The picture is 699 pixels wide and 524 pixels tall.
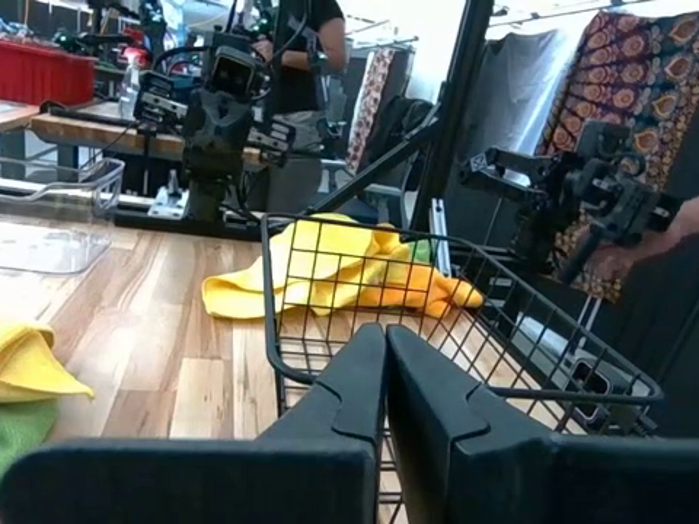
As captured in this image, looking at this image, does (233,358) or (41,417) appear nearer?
(41,417)

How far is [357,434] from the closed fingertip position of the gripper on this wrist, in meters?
0.051

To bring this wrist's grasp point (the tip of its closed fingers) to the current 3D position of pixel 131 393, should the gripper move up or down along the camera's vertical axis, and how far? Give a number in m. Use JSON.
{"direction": "down", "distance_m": 0.085}

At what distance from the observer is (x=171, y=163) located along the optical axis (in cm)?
176.4

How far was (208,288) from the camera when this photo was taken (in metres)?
0.561

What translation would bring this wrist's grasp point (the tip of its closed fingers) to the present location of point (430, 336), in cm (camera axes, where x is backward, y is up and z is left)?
(-46.2, -7.1, -8.8)

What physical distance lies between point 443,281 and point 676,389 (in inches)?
78.76

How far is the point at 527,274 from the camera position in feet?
3.004

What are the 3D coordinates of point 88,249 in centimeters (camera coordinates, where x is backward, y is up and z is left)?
(-57.6, 1.5, 32.3)

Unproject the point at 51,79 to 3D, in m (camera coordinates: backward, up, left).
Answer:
(-1.900, 0.746, 1.216)

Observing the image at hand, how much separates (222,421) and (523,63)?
135.62 inches

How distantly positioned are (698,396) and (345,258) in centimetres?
205.2

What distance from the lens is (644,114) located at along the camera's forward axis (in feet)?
7.682

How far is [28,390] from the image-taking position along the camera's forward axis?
0.941ft

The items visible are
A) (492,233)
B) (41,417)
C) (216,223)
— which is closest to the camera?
(41,417)

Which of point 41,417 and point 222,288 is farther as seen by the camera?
point 222,288

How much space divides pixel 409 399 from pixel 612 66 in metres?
2.983

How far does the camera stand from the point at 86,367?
388 mm

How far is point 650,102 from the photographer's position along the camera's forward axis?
2.323m

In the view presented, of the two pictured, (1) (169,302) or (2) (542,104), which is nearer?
(1) (169,302)

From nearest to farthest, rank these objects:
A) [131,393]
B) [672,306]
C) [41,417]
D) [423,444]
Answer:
[423,444] → [41,417] → [131,393] → [672,306]

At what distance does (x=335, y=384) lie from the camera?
7.3cm

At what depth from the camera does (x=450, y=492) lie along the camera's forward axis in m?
0.063

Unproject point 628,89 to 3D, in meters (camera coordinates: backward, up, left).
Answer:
(-2.420, 0.888, -1.433)

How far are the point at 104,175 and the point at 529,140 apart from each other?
9.738 ft

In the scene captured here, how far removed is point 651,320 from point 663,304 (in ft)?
0.326

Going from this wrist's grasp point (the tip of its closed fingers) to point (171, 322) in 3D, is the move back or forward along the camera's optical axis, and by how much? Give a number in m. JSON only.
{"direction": "forward", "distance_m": 0.373}
